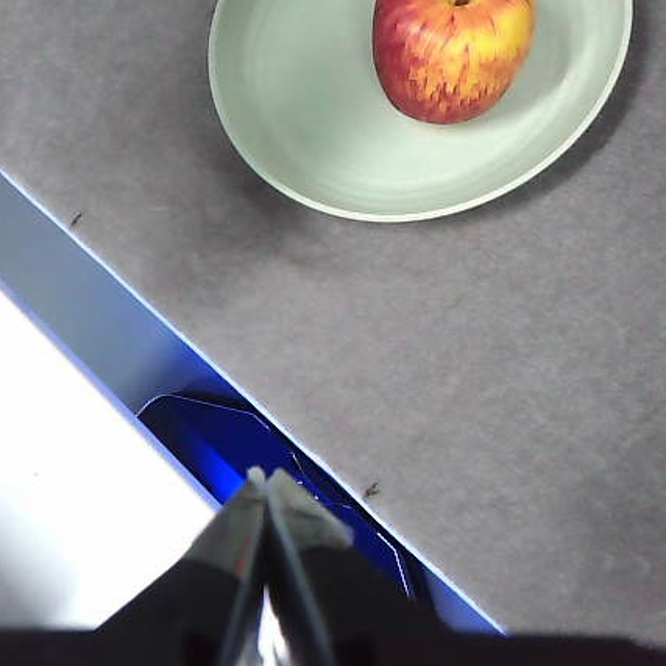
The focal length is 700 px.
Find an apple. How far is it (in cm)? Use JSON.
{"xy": [451, 44], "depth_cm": 28.7}
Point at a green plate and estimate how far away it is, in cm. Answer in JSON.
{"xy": [306, 111], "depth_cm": 37.3}
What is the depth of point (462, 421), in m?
0.323
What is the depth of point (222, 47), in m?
0.380
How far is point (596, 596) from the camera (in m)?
0.296
